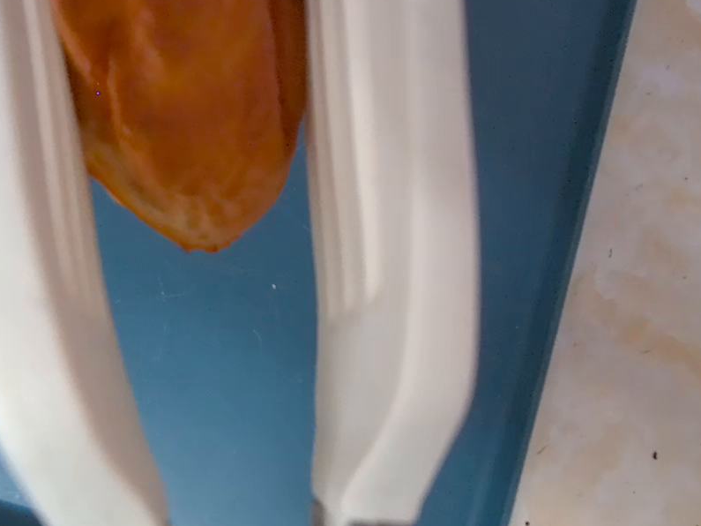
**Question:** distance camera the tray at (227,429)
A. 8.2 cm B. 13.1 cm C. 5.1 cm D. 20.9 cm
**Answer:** D

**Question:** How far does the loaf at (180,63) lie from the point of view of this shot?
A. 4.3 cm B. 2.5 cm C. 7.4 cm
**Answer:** C

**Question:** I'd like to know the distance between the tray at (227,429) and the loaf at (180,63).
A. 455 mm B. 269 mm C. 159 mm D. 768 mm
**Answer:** C

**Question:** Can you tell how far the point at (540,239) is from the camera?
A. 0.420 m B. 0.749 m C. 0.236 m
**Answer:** C

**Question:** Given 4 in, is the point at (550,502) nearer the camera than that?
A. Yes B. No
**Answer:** B

